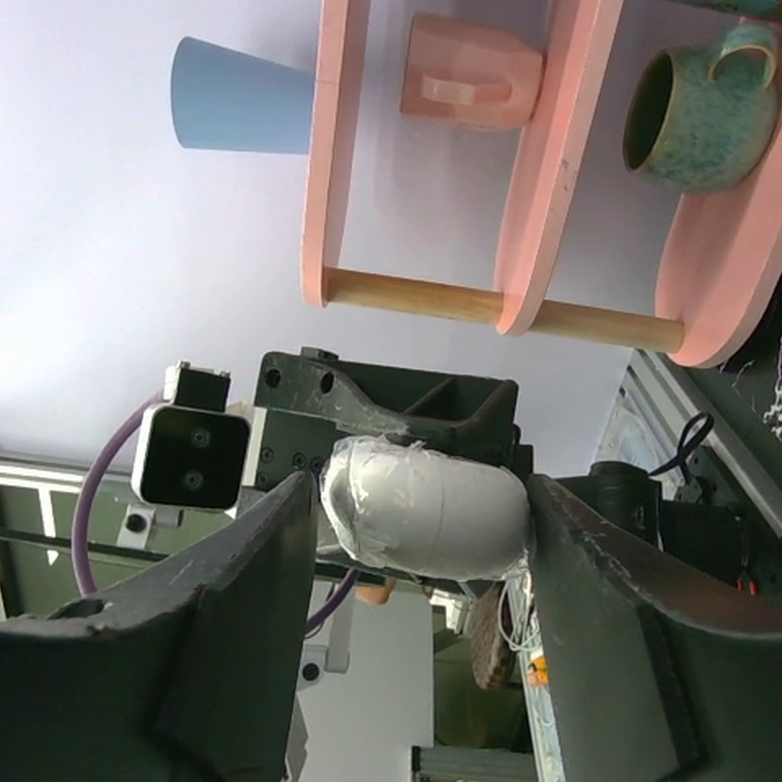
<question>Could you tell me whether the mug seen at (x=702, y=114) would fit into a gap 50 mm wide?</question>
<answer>no</answer>
